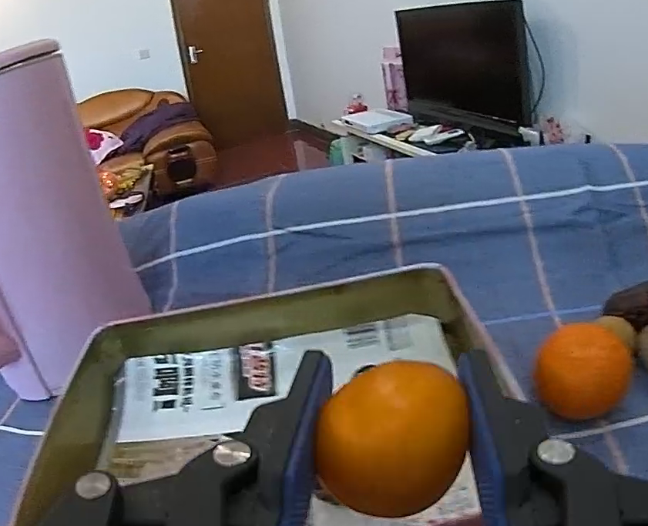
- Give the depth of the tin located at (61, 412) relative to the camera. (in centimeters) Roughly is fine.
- 19 centimeters
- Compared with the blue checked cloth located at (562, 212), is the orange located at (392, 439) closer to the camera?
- yes
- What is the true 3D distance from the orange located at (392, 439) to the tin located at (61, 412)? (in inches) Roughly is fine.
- 7 inches
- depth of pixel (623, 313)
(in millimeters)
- 211 millimeters
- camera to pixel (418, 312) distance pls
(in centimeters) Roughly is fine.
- 26 centimeters
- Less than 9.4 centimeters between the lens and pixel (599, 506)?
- yes
